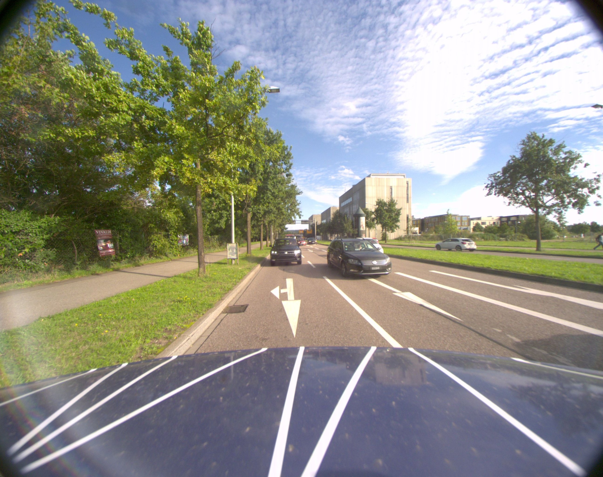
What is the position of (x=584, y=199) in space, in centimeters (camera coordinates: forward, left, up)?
(1626, -2162, 320)

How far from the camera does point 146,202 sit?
12741 mm

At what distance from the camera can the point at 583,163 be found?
17.4 meters

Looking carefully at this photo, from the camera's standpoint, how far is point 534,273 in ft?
24.3

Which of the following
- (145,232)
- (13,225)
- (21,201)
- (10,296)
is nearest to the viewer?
(10,296)

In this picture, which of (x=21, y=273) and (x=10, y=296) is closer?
(x=10, y=296)

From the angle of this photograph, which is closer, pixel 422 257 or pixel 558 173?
pixel 422 257

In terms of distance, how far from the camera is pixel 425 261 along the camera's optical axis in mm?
11785

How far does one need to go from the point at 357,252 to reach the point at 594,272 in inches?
317

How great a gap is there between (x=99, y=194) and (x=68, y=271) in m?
3.07

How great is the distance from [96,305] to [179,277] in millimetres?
3646

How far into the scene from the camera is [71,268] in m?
8.07

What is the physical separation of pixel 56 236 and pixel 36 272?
55.8 inches

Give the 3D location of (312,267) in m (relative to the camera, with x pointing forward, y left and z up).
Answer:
(12.00, -0.54, -1.53)

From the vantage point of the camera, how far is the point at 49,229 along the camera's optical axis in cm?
731

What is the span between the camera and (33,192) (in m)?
7.39

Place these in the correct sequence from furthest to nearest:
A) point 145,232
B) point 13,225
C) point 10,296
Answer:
point 145,232 → point 13,225 → point 10,296

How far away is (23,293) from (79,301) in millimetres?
2250

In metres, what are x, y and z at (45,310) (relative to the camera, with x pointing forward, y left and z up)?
(4.82, 5.85, -1.57)

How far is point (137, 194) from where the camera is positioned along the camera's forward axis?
583 centimetres

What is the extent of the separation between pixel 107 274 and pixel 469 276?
48.6 ft

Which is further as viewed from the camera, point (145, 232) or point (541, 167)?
point (541, 167)

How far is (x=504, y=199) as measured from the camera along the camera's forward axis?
21.7m
